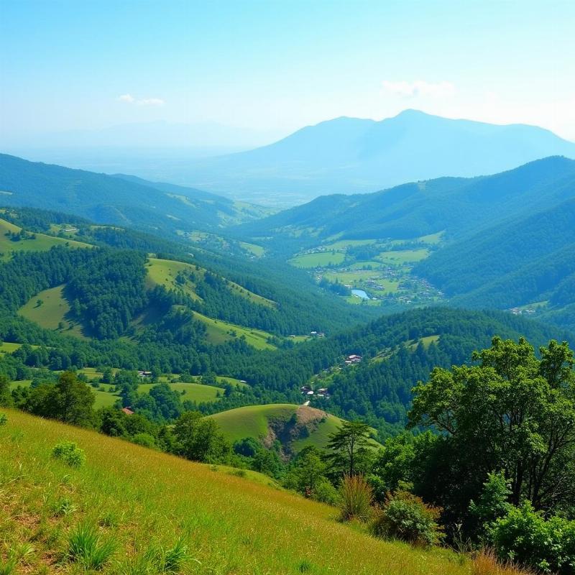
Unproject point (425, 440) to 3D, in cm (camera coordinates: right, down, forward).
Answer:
(1097, 1217, 3509)

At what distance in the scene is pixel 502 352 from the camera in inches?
1043

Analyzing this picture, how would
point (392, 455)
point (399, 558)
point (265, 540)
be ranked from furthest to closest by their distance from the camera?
point (392, 455), point (399, 558), point (265, 540)

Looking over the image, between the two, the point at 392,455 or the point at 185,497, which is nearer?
the point at 185,497

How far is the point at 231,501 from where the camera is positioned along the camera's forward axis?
524 inches

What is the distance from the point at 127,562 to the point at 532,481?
25.4 meters

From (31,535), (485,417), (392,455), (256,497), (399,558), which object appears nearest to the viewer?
(31,535)

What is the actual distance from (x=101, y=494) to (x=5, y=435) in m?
5.21

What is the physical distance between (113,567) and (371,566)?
6.27 meters

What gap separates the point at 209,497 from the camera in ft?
42.1

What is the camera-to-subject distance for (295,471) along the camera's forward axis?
201 feet

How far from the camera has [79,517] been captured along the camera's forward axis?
8312 millimetres

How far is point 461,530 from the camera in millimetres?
23109

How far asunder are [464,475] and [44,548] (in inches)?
1003

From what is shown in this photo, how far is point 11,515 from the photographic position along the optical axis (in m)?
7.83

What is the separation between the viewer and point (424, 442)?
34.3 m

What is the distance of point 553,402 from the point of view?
23.8 m

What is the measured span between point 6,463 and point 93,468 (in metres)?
2.66

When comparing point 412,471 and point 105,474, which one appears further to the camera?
point 412,471

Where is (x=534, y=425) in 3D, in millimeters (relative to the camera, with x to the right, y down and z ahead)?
(13055, 7316, 23281)

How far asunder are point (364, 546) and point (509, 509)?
6.70 m

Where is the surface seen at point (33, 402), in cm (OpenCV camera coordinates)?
(-3178, 1443, 5506)

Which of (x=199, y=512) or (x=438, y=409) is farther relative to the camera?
(x=438, y=409)
